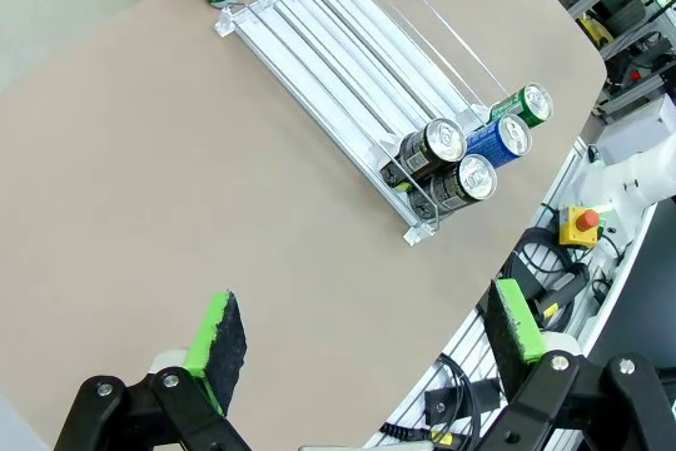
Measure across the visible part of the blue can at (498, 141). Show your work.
Real span ≈ 4.9 cm
Edge pixels: (489, 124), (509, 161)
Apparent span = √((509 − 489)² + (161 − 124)²) = 42 px
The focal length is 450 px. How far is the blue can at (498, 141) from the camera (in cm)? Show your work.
Distance from the camera = focal length × real span / apparent span = 450 × 4.9 / 42 = 52.5 cm
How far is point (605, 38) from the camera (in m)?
2.21
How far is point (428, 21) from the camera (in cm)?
70.3
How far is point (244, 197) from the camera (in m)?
0.51
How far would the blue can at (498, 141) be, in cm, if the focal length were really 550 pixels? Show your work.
Distance from the camera = focal length × real span / apparent span = 550 × 4.9 / 42 = 64.2 cm
